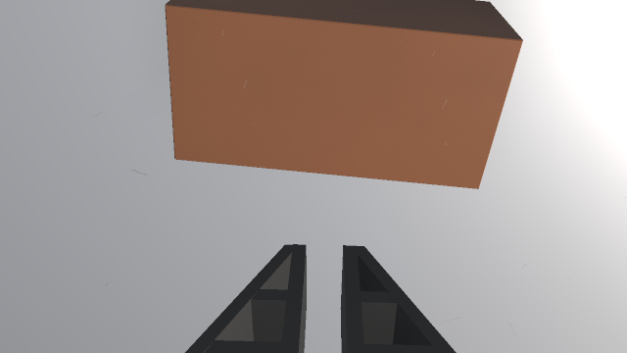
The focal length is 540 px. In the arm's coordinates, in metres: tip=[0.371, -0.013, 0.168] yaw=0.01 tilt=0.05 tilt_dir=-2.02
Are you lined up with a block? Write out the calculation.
Block: pixel (341, 85)
Where the gripper would land: (333, 92)
Offset right in the picture ≈ 0.003 m
Offset up in the picture ≈ 0.003 m
Picture right, in the arm's axes = (cos(yaw), sin(yaw)) = (cos(0.01), sin(0.01)) = (1.000, 0.010)
Picture up, in the arm's axes = (-sin(yaw), cos(yaw)) = (-0.010, 1.000)
Move = offset right * picture right + offset up * picture up = 0.003 * (1.000, 0.010) + 0.003 * (-0.010, 1.000) = (0.003, 0.003) m
Target = tip + move = (0.371, -0.013) + (0.003, 0.003) = (0.374, -0.010) m
Length of the move = sqrt(0.003^2 + 0.003^2) = 0.004 m
Lined up (within 0.02 m)? 0.004 < 0.02, so yes
